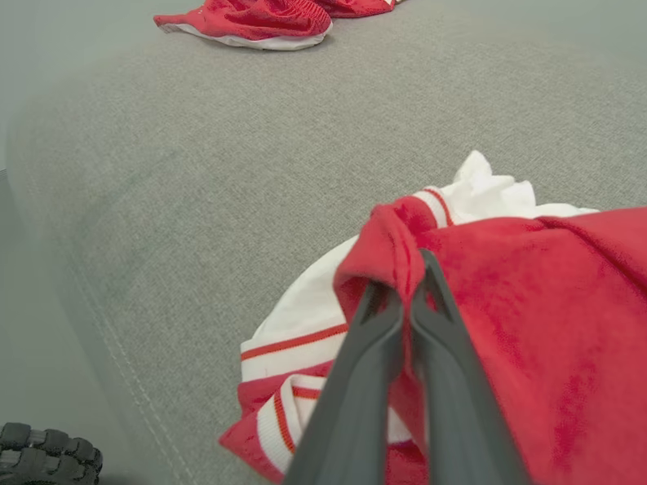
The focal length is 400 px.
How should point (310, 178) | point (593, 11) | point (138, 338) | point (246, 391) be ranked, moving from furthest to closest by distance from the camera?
point (593, 11) > point (310, 178) > point (138, 338) > point (246, 391)

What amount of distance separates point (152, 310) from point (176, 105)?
190 millimetres

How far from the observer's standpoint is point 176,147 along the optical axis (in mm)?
310

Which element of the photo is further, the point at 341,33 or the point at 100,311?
the point at 341,33

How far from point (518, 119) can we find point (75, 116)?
1.198 feet

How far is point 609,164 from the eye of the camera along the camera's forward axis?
0.741ft

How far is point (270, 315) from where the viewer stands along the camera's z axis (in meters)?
0.193

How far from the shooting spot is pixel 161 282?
24.2 cm

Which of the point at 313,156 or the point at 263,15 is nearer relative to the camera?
the point at 313,156

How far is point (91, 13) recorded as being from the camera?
751 mm

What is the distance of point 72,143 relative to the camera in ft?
1.146

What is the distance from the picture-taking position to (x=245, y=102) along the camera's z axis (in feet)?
1.085

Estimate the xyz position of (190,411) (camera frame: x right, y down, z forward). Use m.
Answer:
(-0.058, 0.076, 0.193)

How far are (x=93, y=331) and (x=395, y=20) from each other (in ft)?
1.287

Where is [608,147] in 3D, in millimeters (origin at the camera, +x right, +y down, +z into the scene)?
(188, -63, 236)

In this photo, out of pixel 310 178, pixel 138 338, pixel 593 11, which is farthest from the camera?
pixel 593 11

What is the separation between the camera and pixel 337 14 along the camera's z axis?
1.414ft

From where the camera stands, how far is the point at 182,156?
304 millimetres

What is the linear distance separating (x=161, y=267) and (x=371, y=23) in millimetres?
332

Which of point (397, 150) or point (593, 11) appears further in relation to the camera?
point (593, 11)

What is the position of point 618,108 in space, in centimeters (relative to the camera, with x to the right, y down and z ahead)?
(22.2, -10.1, 26.7)

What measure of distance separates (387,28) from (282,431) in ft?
1.303

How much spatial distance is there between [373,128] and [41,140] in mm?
279
